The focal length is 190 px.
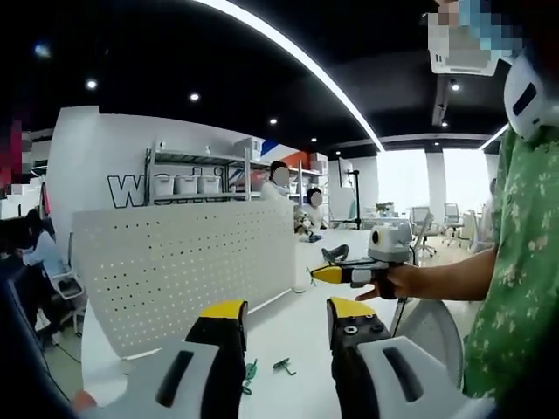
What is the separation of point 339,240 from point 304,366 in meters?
1.352

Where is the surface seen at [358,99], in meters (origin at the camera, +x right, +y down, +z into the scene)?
(1.396, -2.147, 2.800)

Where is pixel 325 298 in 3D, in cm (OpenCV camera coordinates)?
(15.6, 32.3, 64.4)

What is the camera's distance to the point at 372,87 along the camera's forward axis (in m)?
2.339

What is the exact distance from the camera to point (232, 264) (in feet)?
1.670

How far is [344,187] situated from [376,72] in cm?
192.7

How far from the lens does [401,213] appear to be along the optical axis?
3.499 meters

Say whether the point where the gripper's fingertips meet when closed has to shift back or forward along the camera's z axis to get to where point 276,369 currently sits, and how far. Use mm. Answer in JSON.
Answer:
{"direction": "forward", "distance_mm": 182}

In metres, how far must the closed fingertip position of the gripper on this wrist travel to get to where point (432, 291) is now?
0.320

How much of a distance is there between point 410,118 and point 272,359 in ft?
16.026

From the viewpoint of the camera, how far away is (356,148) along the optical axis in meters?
5.400

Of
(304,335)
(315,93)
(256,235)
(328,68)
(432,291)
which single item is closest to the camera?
(432,291)

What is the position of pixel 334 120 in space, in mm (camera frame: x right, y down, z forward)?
(1146, -2130, 3705)

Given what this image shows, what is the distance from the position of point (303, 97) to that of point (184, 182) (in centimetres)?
241.1

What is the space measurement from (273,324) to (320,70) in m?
2.245

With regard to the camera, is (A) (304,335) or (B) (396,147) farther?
(B) (396,147)

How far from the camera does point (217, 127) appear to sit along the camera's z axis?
3025 millimetres

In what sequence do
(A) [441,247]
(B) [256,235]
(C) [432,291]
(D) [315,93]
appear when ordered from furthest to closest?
(A) [441,247] → (D) [315,93] → (B) [256,235] → (C) [432,291]

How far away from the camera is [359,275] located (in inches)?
10.75

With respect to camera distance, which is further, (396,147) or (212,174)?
(396,147)

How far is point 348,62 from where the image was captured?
5.899 feet

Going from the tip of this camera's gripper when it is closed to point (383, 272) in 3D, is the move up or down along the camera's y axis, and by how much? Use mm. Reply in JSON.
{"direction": "down", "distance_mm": 51}

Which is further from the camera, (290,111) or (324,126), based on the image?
(324,126)

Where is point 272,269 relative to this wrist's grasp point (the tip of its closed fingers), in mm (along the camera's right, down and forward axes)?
(-42, 148, 517)

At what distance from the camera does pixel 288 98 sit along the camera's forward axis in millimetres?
2805

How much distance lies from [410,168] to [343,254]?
204.01 inches

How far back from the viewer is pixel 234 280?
512 millimetres
